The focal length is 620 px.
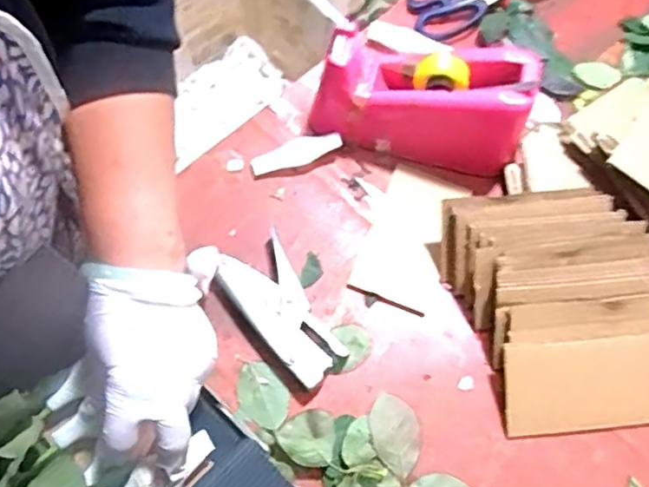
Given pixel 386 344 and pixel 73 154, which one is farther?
pixel 386 344

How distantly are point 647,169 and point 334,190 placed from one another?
281mm

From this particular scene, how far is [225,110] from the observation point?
1.60 m

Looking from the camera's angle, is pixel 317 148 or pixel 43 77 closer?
pixel 43 77

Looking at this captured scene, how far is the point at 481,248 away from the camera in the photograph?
53.6cm

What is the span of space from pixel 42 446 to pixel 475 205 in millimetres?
402

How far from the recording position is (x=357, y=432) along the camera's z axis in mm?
512

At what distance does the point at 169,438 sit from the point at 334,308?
21.3 cm

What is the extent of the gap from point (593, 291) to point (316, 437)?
266mm

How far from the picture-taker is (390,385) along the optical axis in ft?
1.77

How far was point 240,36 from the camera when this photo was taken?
1.54 m

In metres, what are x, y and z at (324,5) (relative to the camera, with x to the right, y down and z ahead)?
(0.001, -0.460, 1.245)

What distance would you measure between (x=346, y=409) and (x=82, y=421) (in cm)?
21.3

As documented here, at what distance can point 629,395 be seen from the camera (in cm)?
52.0

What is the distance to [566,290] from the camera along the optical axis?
523 millimetres

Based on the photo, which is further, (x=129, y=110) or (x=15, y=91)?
(x=129, y=110)

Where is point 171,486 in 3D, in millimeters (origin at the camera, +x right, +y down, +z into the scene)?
(-106, 169, 421)

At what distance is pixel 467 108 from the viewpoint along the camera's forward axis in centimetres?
54.1

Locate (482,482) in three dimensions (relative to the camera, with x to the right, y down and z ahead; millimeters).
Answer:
(133, 201, 505)

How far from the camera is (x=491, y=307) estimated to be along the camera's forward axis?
538mm

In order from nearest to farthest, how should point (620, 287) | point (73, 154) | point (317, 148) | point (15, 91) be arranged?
point (15, 91)
point (73, 154)
point (620, 287)
point (317, 148)

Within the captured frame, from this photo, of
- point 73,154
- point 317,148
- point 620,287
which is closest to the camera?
point 73,154

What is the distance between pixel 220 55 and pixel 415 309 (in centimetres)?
120.2
